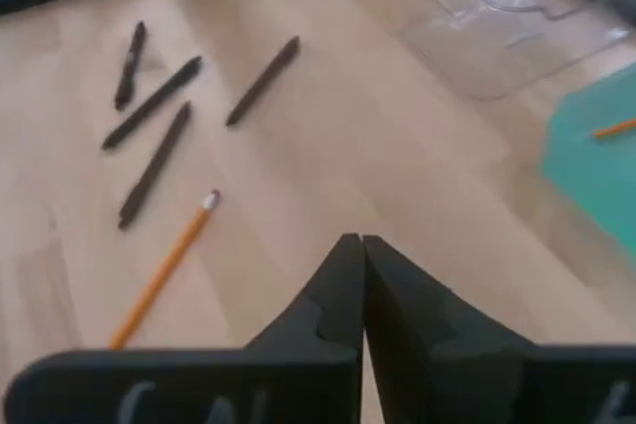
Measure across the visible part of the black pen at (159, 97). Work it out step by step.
True size ≈ 14.3 cm
Edge pixels: (103, 148), (201, 60)
Apparent size = √((201 - 103)² + (148 - 60)²) = 132 px
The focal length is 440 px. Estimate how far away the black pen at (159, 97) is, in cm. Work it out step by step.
Distance from the camera = focal length · true size / apparent size = 440 · 14.3 / 132 = 47.7 cm
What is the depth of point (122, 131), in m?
0.42
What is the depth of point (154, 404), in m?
0.04
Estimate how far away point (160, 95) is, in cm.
45.4
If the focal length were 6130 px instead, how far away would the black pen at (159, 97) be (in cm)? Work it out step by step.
Distance from the camera = focal length · true size / apparent size = 6130 · 14.3 / 132 = 664.1 cm
